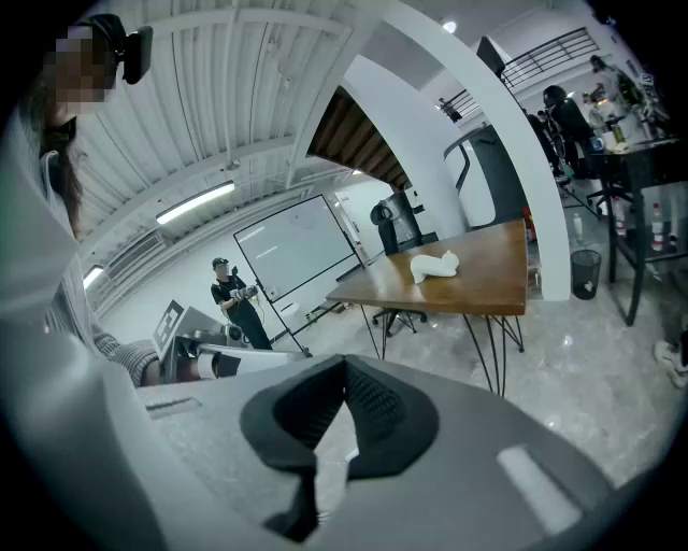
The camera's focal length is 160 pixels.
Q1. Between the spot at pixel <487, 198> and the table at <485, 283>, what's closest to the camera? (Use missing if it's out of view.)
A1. The table at <485, 283>.

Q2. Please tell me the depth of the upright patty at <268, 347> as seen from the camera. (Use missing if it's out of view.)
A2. missing

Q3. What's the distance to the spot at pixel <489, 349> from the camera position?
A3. About 30.6 inches.

